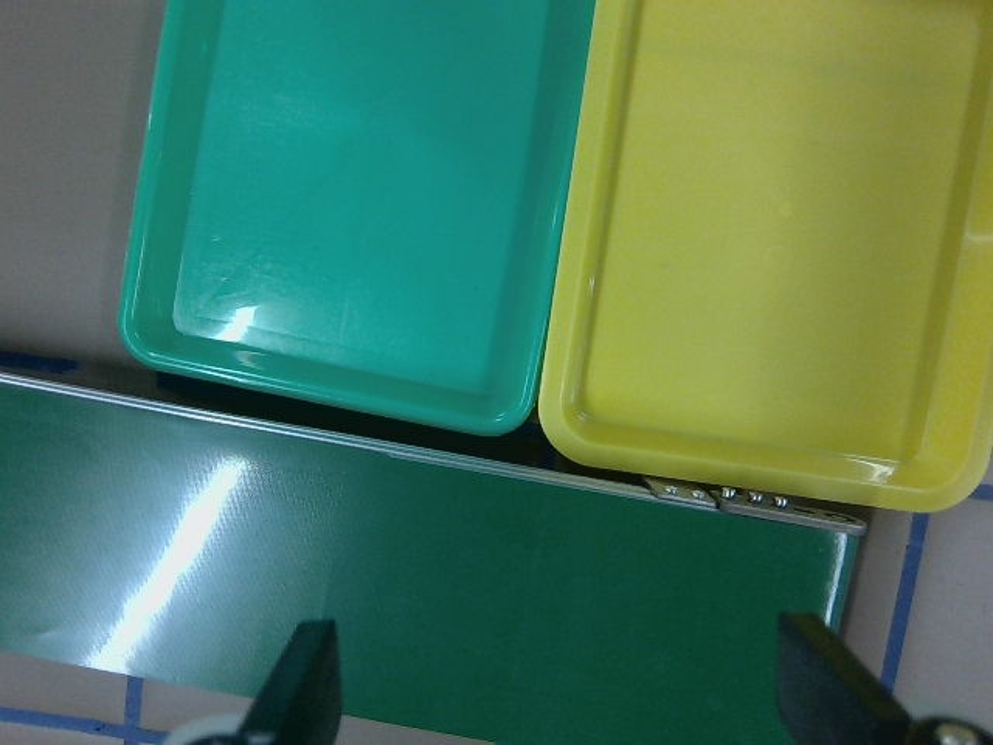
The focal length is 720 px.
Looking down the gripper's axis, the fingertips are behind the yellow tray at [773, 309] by 287 millimeters.
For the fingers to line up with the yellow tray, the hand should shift 153 millimeters right.
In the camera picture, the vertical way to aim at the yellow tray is up.
